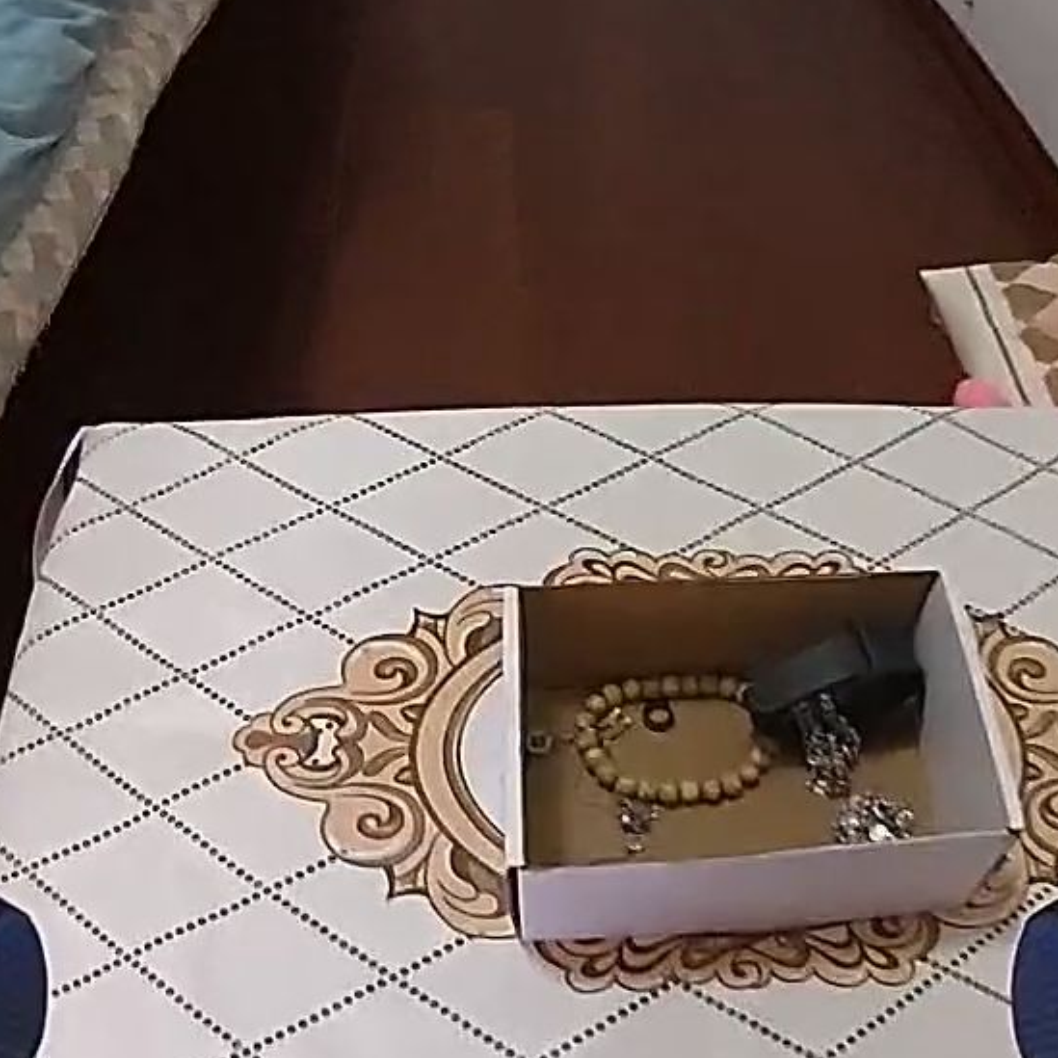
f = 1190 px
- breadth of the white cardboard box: 139 millimeters
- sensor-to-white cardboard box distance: 483 millimeters
